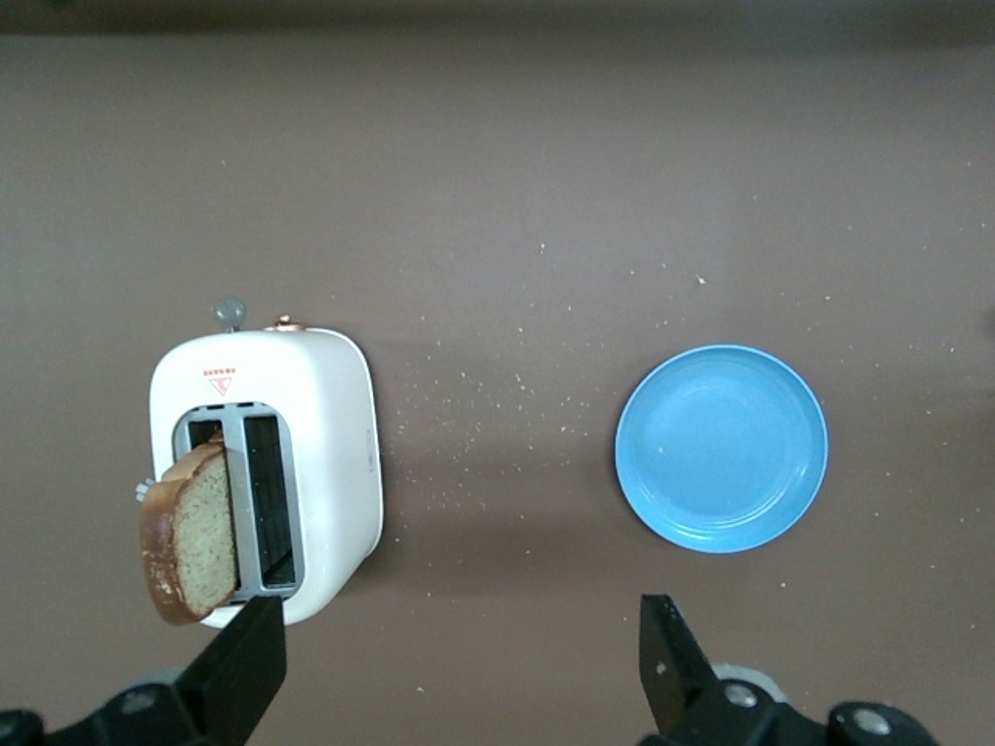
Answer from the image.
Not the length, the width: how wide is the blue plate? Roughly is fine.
0.20 m.
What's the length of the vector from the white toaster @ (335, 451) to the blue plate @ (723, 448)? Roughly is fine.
0.36 m.
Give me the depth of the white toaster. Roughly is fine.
0.46 m.
